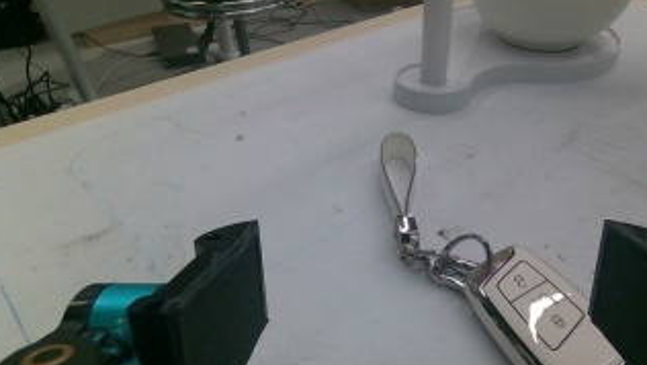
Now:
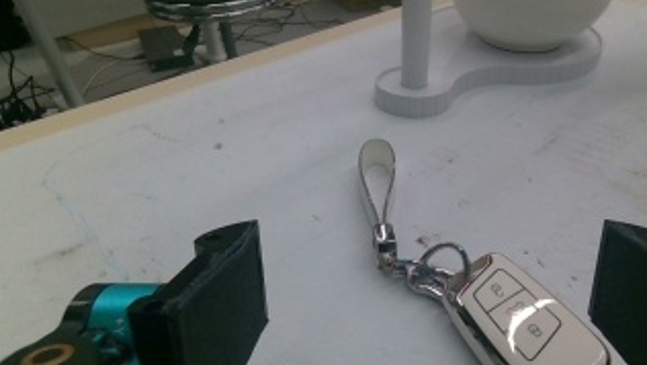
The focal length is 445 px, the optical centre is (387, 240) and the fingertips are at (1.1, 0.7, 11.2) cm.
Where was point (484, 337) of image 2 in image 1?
[507, 327]
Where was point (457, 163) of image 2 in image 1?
[477, 158]
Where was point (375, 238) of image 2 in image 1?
[398, 229]
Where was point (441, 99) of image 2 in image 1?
[460, 95]
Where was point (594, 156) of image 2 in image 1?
[613, 154]
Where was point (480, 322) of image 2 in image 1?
[503, 313]
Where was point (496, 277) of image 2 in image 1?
[519, 269]
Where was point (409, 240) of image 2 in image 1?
[431, 232]
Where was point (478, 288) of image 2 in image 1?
[500, 279]
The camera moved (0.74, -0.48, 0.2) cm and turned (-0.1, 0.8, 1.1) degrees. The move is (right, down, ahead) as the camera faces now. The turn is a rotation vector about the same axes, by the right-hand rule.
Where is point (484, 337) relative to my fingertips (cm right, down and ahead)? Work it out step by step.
Match in image 1: (507, 327)
Lens distortion: small
Without the rotation = (507, 327) rotated by (0.1, -0.8, -1.1) degrees = (502, 324)
Shift in x = 502 − 484 = 18 px
Pixels from centre = 502 − 387 = 115 px
Depth = (focal length × move right − pixels from centre × move ahead) / shift = (445 × 0.74 − 115 × 0.2) / 18 = (329.3 − 23) / 18 = 306.3 / 18 = 17.0 cm
Right of the camera = (x − centre x) × depth / focal length = (484 − 387) × 17.0 / 445 = 3.7 cm
Down from the camera = (y − centre y) × depth / focal length = (337 − 240) × 17.0 / 445 = 3.7 cm
From the fingertips = (right, down, depth) − fingertips = (3.7, 3.7, 17.0) − (1.1, 0.7, 11.2) = (2.6, 3.0, 5.8) cm
If I closed now, would that point be between the fingertips? no
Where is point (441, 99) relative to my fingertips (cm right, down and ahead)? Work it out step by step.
Match in image 1: (460, 95)
Lens distortion: small
Without the rotation = (460, 95) rotated by (0.1, -0.8, -1.1) degrees = (451, 93)
Shift in x = 451 − 441 = 10 px
Pixels from centre = 451 − 387 = 64 px
Depth = (focal length × move right − pixels from centre × move ahead) / shift = (445 × 0.74 − 64 × 0.2) / 10 = (329.3 − 12.8) / 10 = 316.5 / 10 = 31.6 cm
Right of the camera = (x − centre x) × depth / focal length = (441 − 387) × 31.6 / 445 = 3.8 cm
Down from the camera = (y − centre y) × depth / focal length = (99 − 240) × 31.6 / 445 = -10.0 cm
From the fingertips = (right, down, depth) − fingertips = (3.8, -10.0, 31.6) − (1.1, 0.7, 11.2) = (2.7, -10.7, 20.4) cm
If I closed now, would that point be between the fingertips? no
